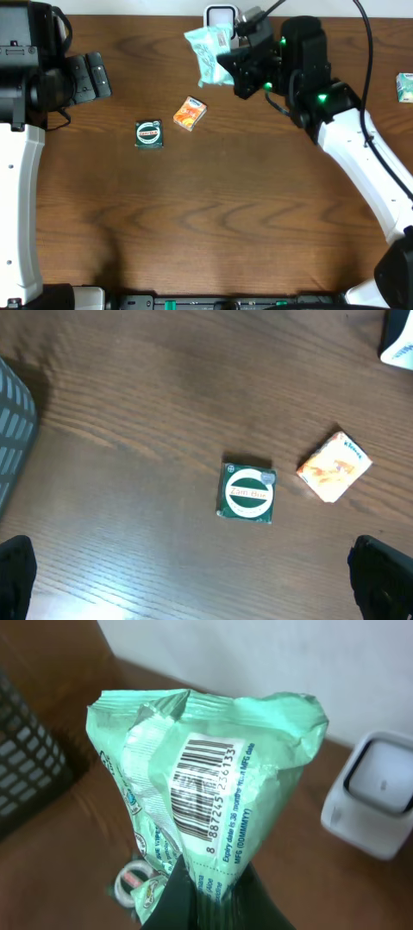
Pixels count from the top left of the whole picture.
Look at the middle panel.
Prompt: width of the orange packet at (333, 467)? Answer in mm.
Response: 56 mm.

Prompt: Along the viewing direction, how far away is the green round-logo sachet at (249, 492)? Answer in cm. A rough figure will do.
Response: 38 cm.

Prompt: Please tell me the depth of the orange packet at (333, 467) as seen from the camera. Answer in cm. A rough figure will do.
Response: 39 cm.

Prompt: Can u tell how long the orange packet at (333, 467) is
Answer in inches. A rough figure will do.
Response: 3 in.

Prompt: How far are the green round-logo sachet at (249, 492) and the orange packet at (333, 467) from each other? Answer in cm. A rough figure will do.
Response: 11 cm.

